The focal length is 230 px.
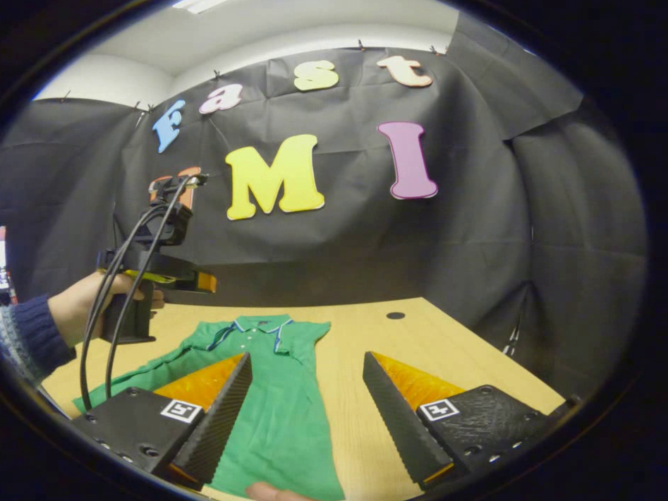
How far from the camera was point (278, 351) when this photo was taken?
413 millimetres

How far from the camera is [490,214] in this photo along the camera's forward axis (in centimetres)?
63.6

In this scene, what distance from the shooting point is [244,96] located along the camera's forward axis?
2.435ft

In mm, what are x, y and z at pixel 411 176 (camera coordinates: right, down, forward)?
(253, -266, 659)

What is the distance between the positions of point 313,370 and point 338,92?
1043 millimetres

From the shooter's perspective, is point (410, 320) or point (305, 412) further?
point (410, 320)

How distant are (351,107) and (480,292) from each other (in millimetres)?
892

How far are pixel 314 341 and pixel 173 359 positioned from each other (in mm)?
325

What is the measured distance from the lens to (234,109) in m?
0.74

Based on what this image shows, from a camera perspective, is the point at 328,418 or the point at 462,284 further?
the point at 462,284

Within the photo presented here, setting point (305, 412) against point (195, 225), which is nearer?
point (305, 412)

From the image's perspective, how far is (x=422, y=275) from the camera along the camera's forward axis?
726mm

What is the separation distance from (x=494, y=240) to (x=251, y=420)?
84.8 centimetres

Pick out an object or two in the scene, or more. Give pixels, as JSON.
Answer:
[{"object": "dark sleeve", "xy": [31, 336]}]

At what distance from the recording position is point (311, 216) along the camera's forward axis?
0.71 metres

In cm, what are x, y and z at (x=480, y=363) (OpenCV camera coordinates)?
(27.4, 22.4, 29.5)

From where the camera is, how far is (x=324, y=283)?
738 millimetres

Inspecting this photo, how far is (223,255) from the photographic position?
71.6 cm
